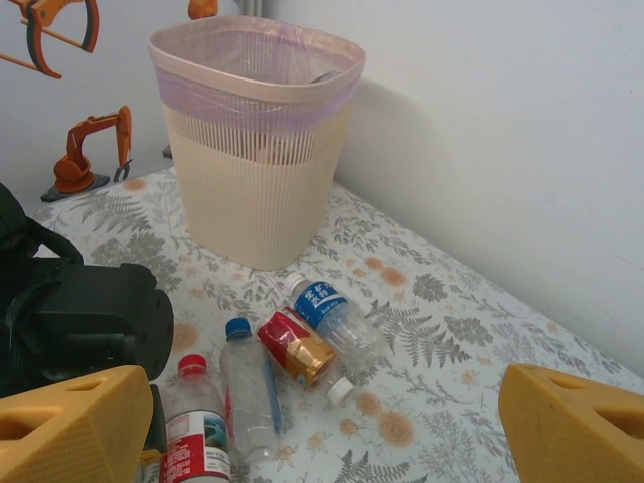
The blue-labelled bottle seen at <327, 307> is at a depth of 50.7 centimetres.
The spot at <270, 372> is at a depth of 43.9 centimetres.
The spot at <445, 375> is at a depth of 52.5 centimetres.
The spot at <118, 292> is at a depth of 22.1 centimetres.
